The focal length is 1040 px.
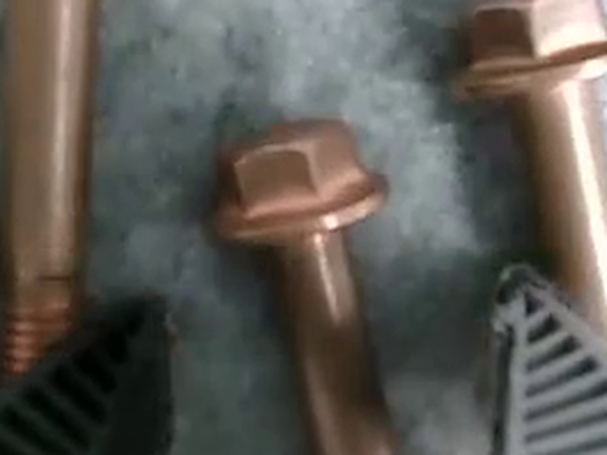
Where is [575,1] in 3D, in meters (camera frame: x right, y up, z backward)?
(0.030, 0.025, -0.115)

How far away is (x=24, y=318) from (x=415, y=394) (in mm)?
48

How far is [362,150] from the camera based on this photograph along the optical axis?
12.5cm

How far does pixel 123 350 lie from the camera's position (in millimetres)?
117

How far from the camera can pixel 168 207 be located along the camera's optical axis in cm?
12.2

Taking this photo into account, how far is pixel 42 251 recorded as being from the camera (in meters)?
0.11

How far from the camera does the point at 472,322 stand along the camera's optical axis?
5.11 inches

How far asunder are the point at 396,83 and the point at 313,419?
0.04m

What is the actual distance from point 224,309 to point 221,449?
0.02 m

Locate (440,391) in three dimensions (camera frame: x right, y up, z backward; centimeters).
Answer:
(1.7, -2.0, -13.0)

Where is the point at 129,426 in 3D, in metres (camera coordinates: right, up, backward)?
(-0.019, -0.021, -0.111)

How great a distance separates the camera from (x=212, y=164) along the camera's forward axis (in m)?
0.12

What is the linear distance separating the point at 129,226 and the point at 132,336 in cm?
1.4

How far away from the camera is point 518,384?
106 mm

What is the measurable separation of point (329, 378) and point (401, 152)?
0.03 meters

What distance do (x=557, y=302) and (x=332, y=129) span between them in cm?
3.1

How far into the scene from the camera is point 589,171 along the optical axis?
0.12 m

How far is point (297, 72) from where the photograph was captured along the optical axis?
0.12 meters
